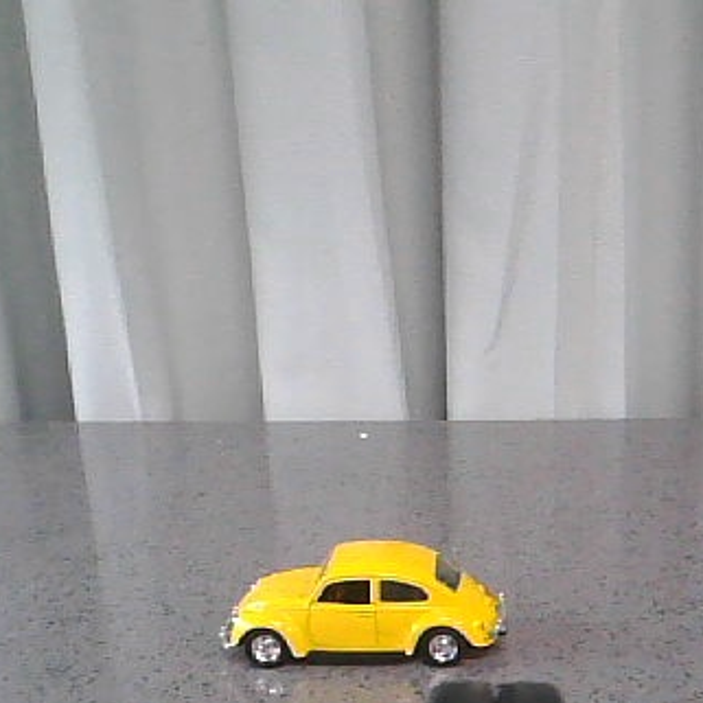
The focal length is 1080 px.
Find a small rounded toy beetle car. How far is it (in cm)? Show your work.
Location: (386, 596)
Endpoints: (237, 605), (502, 602)
Size in the image = sqrt((502 - 237)^2 + (605 - 602)^2) = 265 px
Physical size ≈ 10.6 cm
Depth = focal length * physical size / size in the image = 1080 * 10.6 / 265 = 43.2 cm
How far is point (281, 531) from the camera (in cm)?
56.4
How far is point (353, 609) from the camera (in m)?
0.420
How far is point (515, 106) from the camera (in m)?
0.679
